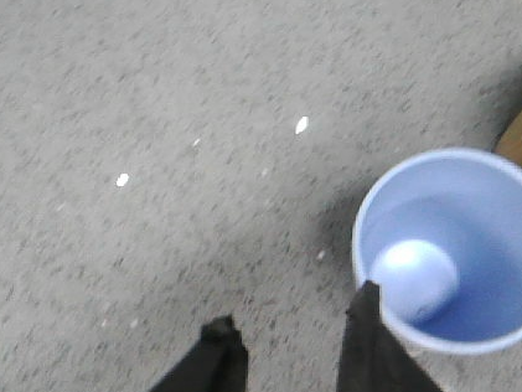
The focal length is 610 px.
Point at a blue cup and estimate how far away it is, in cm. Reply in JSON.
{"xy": [460, 236], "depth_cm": 29.4}
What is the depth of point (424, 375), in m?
0.098
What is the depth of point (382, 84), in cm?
35.8
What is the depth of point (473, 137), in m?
0.348
